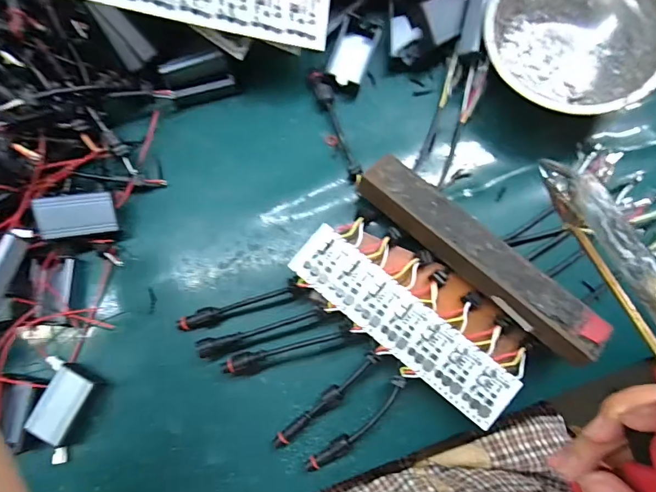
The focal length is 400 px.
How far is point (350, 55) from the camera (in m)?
0.31
